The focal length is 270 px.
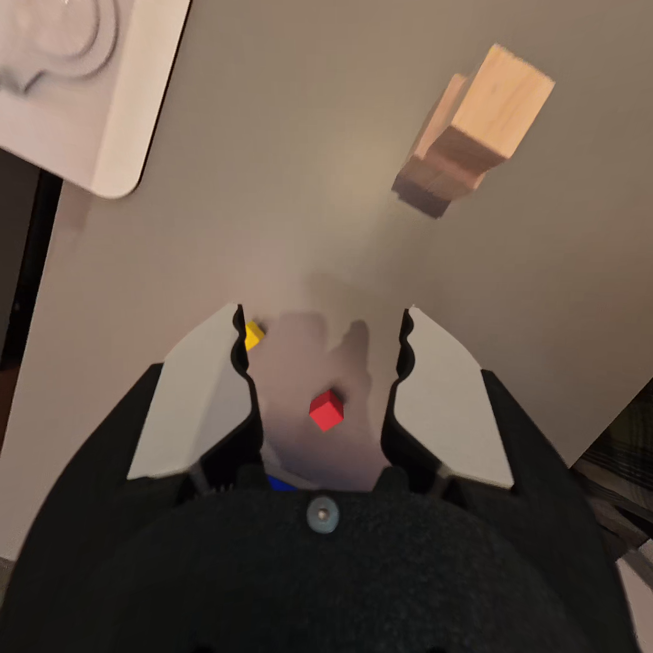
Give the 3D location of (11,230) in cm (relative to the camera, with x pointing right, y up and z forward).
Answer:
(-29.1, 8.8, 25.3)

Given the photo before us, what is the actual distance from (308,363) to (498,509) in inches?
9.13

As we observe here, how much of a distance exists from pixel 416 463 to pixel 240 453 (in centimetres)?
4.4

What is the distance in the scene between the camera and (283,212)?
0.799 feet

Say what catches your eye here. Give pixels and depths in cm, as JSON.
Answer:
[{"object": "red cube", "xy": [326, 410], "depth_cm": 26.4}, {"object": "yellow cube", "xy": [253, 334], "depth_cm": 25.3}]

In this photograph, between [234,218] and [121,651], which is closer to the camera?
[121,651]

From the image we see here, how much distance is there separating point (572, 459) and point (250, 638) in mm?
397

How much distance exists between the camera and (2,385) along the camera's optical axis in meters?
0.30

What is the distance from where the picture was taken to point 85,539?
49 millimetres

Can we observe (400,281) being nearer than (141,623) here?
No

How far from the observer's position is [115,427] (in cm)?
6.8

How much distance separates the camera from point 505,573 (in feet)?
0.14

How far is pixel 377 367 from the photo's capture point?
0.917ft

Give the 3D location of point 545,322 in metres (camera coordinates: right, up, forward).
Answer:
(0.209, 0.004, 0.262)

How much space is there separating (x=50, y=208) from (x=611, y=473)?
676 millimetres

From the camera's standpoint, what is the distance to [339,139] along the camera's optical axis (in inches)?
8.97

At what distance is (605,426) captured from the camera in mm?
288
